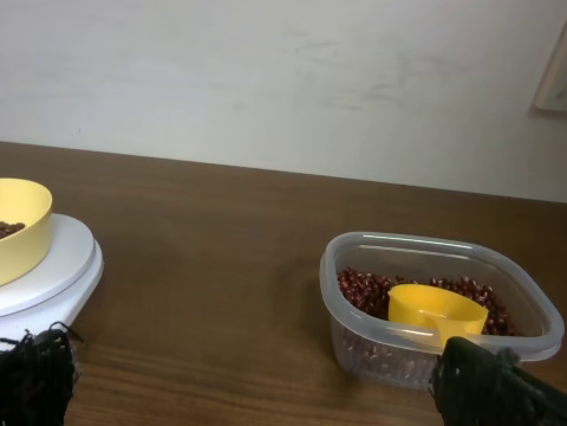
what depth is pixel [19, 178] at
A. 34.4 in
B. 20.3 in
B

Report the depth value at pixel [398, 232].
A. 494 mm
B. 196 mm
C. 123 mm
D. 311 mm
A

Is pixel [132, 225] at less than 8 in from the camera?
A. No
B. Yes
A

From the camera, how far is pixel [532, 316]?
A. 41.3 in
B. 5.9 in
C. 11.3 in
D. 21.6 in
C

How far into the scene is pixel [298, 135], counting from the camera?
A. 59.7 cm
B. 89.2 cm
A

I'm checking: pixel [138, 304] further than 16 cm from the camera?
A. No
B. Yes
B

